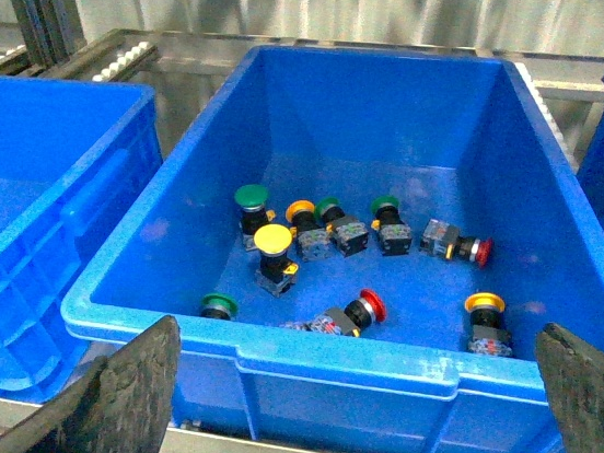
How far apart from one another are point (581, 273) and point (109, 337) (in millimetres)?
318

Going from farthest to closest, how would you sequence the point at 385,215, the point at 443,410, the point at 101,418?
the point at 385,215 → the point at 443,410 → the point at 101,418

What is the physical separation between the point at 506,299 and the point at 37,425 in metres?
0.458

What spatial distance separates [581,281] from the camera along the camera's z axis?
301 millimetres

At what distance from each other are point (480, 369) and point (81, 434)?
218mm

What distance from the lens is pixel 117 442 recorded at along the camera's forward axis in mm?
74

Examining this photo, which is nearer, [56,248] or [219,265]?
[56,248]

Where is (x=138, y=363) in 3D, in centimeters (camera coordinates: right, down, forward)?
(-3.1, 2.6, 8.2)

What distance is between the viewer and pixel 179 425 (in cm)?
35.5

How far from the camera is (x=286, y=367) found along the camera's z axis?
24.2cm

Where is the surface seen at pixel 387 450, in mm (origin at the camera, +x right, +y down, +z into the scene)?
(67, 175, 334)

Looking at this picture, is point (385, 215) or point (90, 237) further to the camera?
point (385, 215)

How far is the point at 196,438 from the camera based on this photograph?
34.8 centimetres

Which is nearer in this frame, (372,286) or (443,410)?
(443,410)

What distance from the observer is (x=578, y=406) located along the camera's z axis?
0.269 feet

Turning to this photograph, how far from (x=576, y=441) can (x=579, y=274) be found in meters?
0.267

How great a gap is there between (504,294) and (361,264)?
16.3 cm

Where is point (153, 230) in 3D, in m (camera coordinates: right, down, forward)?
(-0.117, 0.003, 0.348)

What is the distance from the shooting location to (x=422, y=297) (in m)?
0.486

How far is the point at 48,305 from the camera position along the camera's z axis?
1.180 ft

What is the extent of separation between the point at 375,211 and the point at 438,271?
0.389ft

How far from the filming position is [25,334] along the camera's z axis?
34.7 cm

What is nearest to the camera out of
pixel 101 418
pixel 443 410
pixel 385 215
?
pixel 101 418
